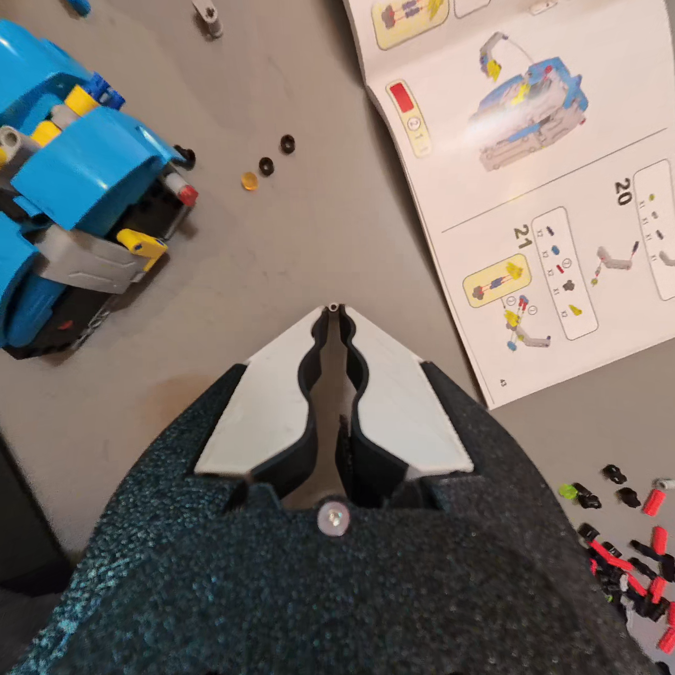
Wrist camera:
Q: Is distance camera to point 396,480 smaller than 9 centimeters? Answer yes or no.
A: yes
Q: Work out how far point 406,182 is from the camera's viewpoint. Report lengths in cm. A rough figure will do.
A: 15 centimeters
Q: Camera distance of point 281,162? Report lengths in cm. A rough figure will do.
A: 15 centimeters
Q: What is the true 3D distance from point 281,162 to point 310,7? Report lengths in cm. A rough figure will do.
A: 7 centimeters
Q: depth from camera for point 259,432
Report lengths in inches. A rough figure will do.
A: 3 inches
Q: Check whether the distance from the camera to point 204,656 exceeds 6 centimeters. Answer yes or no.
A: no
